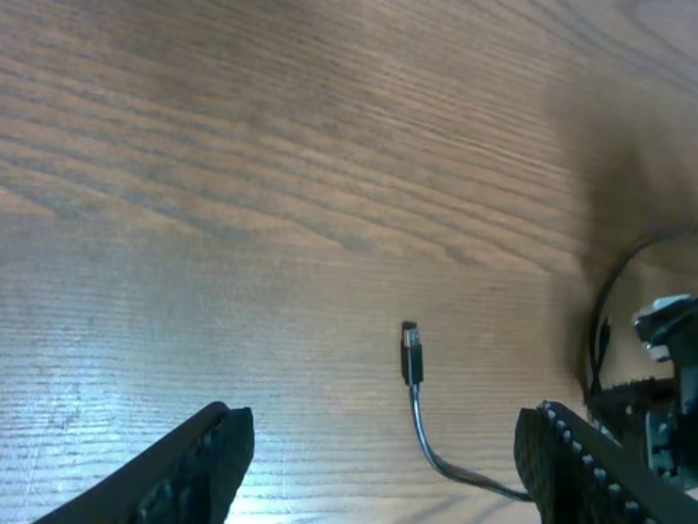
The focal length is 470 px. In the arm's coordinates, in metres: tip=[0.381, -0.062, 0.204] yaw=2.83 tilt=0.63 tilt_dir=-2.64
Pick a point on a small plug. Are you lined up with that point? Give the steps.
Small plug: at (410, 348)
Where the gripper would land, going straight down: (227, 311)
Gap right in the picture ≈ 0.124 m
Gap up in the picture ≈ -0.030 m
Picture right, in the arm's axes = (cos(yaw), sin(yaw)) = (cos(2.83), sin(2.83)) = (-0.952, 0.307)
Picture up, in the arm's axes = (-sin(yaw), cos(yaw)) = (-0.307, -0.952)
Move = gap right × picture right + gap up × picture up = 0.124 × (-0.952, 0.307) + (-0.030) × (-0.307, -0.952) = (-0.109, 0.067) m
New position = tip + move = (0.381, -0.062) + (-0.109, 0.067) = (0.272, 0.005) m
Distance to move = √((-0.109)² + 0.067²) = 0.128 m
Lined up (within 0.02 m)? 0.128 ≥ 0.02, so no
